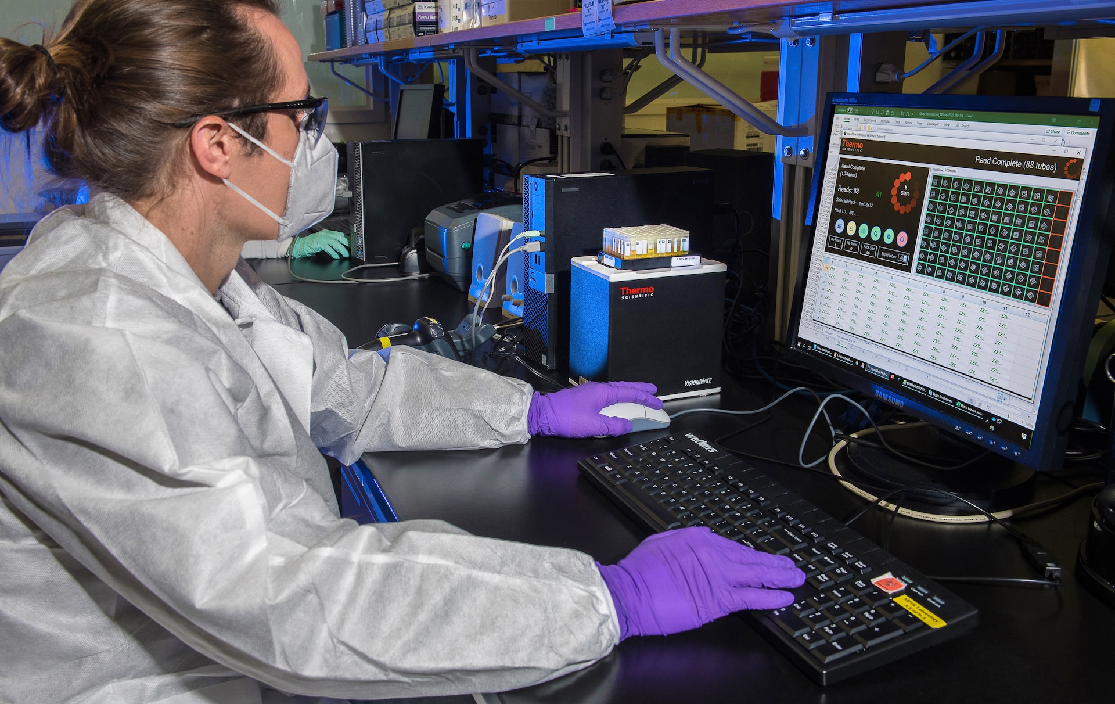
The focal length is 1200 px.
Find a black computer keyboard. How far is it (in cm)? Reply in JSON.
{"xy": [781, 522], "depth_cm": 113.5}
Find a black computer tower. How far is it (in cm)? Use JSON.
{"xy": [583, 236], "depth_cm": 163.1}
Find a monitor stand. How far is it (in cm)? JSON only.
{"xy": [943, 452], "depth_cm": 127.7}
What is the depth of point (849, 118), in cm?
131.1
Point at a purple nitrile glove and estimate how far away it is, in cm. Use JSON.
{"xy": [695, 581], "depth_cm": 103.1}
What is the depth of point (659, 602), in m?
1.023
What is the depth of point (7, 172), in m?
1.246
